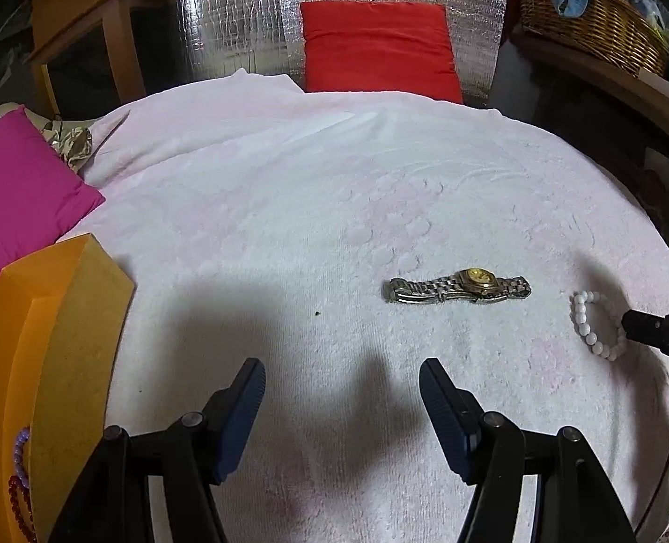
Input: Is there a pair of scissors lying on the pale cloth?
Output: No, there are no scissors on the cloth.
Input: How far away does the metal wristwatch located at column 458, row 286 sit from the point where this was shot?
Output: approximately 0.183 metres
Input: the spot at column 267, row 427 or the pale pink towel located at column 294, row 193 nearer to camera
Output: the spot at column 267, row 427
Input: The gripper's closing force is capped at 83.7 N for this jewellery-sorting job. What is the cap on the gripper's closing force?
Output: The closing force is capped at 83.7 N.
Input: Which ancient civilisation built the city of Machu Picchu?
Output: The Inca
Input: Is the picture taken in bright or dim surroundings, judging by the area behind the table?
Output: Dim
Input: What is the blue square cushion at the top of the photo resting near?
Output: The cushion is red; it's near a silvery, foil-like surface.
